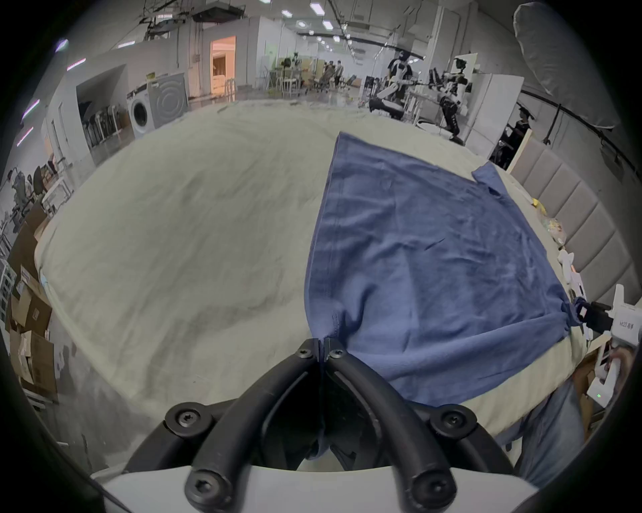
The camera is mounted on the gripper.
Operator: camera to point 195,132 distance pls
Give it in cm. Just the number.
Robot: 39.6
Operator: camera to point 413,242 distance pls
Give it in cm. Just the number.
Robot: 20.5
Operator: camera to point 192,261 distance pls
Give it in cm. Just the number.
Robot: 15.8
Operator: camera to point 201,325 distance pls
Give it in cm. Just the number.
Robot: 12.6
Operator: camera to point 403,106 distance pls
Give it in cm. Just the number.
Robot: 283.3
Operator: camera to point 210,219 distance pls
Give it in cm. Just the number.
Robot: 19.3
